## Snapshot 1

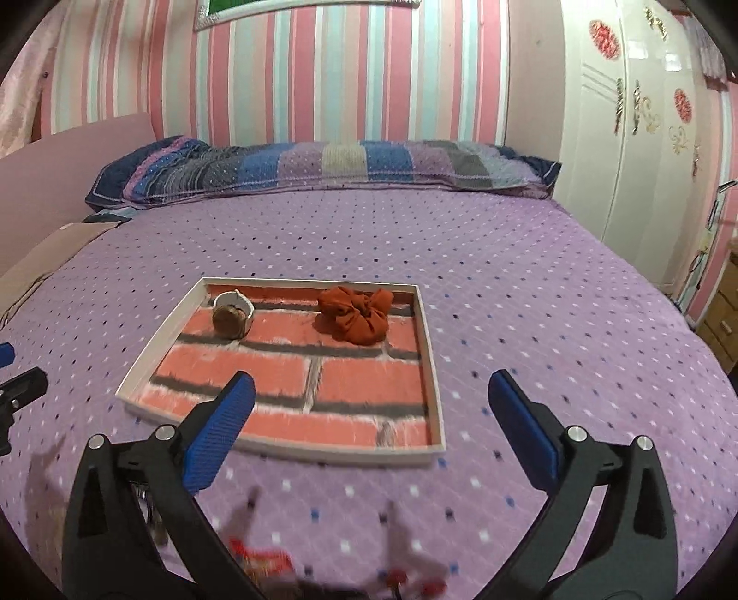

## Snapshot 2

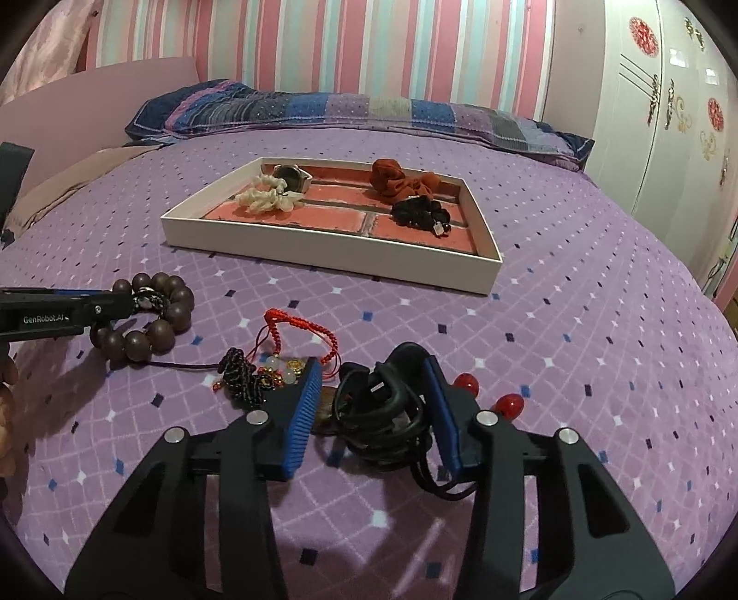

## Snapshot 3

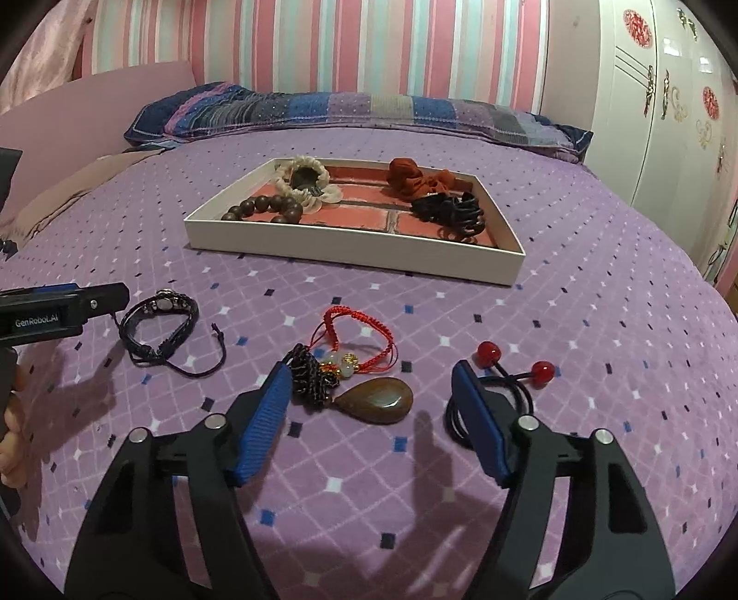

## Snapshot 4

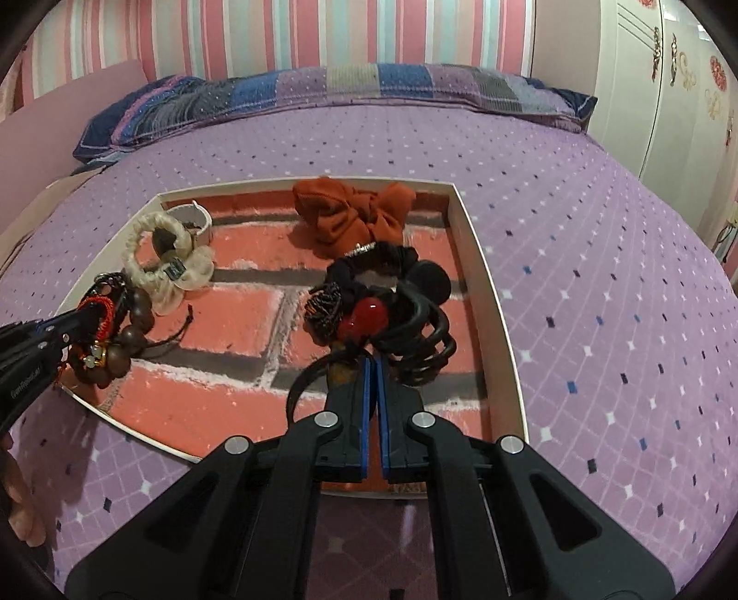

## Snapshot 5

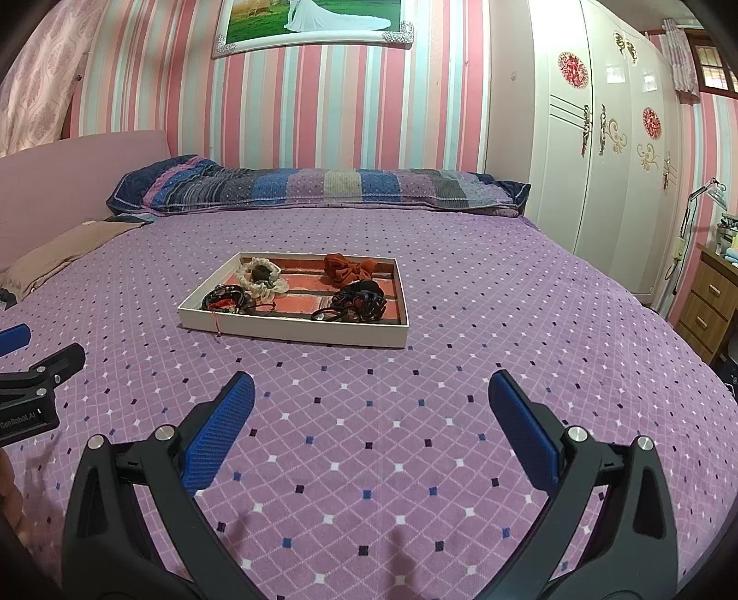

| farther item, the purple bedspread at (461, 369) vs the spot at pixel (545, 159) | the spot at pixel (545, 159) |
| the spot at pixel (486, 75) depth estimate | 53.9in |
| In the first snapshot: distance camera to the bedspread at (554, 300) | 16.2in |
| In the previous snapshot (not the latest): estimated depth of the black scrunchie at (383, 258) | 7.5in |
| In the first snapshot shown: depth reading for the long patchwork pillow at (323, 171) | 37.3in |
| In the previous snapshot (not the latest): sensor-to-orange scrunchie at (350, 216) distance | 8.0in |
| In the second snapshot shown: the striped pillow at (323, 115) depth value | 36.3in |
